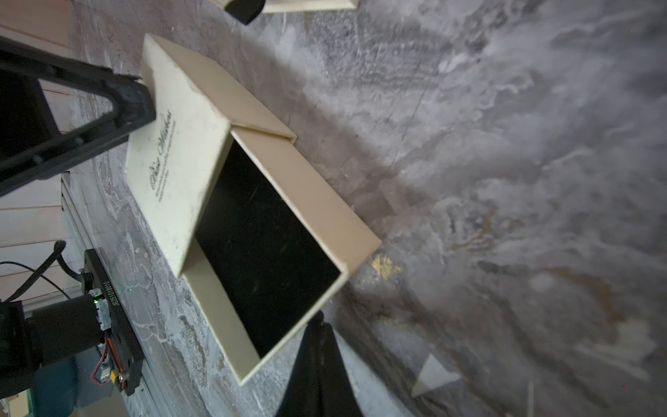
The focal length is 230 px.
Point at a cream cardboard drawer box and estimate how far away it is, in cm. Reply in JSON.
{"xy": [260, 236], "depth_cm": 9.3}
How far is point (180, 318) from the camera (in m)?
0.193
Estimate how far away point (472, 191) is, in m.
0.070
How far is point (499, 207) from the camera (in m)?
0.067
